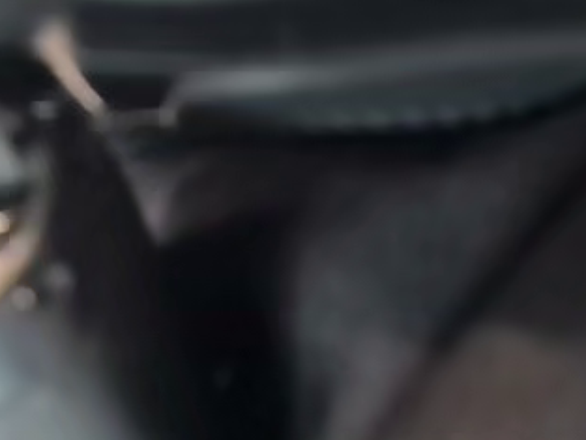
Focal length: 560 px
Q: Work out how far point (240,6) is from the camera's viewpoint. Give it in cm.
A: 7.0 cm
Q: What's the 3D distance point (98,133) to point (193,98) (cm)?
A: 1.4 cm
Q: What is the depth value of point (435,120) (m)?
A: 0.092 m
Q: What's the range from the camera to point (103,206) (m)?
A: 0.077 m
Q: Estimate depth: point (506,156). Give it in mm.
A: 93 mm
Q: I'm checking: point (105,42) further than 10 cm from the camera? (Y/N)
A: N
